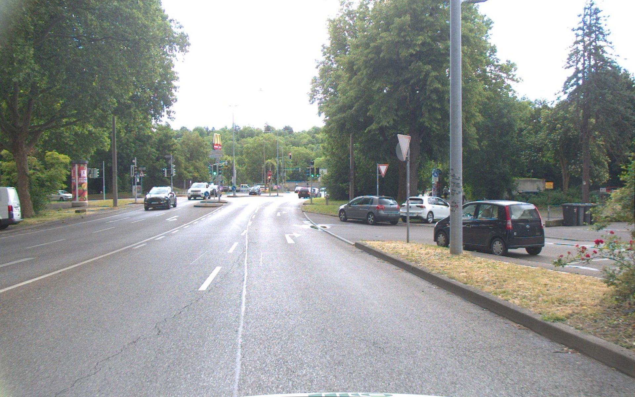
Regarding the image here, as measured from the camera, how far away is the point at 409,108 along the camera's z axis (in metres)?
34.8

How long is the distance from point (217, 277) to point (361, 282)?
283 cm

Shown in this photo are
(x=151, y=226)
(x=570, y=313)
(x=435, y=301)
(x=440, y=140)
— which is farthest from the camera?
(x=440, y=140)

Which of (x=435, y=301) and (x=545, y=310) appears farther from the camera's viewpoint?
(x=435, y=301)

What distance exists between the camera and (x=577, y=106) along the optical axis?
134 ft

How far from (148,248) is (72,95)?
77.3ft

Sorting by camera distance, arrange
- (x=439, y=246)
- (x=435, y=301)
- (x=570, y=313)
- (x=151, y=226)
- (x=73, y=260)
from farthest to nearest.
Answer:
(x=151, y=226), (x=439, y=246), (x=73, y=260), (x=435, y=301), (x=570, y=313)

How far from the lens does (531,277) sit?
30.8 ft

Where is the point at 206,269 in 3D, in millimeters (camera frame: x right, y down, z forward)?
(-2506, 1512, 11493)

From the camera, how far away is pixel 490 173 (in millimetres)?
45935

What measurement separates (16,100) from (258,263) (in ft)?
89.9

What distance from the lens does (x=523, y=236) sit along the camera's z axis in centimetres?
1440

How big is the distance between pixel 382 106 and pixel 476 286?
2617 centimetres

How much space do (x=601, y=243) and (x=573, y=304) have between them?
1.17 meters

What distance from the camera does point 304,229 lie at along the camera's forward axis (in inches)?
995

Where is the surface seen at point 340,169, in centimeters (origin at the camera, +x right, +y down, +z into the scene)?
(204, -284, 6081)

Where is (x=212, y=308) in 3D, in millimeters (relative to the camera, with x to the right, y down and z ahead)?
(-1555, 1522, 7560)

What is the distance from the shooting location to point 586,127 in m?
40.3

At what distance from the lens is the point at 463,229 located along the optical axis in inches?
513

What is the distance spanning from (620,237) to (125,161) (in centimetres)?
7426

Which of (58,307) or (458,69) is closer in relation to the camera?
(58,307)

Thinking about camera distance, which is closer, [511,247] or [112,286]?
[112,286]

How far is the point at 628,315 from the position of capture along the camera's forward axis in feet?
20.6
